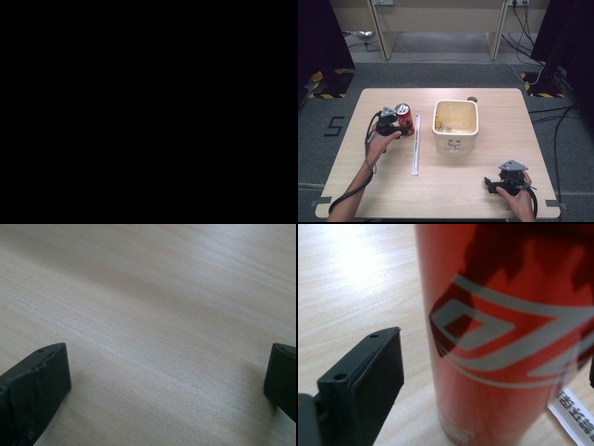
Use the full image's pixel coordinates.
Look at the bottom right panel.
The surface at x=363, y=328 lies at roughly 0.20 meters from the camera.
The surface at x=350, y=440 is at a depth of 0.07 meters.
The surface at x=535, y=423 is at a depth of 0.15 meters.
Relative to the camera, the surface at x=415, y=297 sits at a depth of 0.21 meters.
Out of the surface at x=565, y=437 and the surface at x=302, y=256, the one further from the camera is the surface at x=302, y=256.
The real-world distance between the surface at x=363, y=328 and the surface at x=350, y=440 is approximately 0.13 meters.
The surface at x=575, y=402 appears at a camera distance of 0.15 meters.
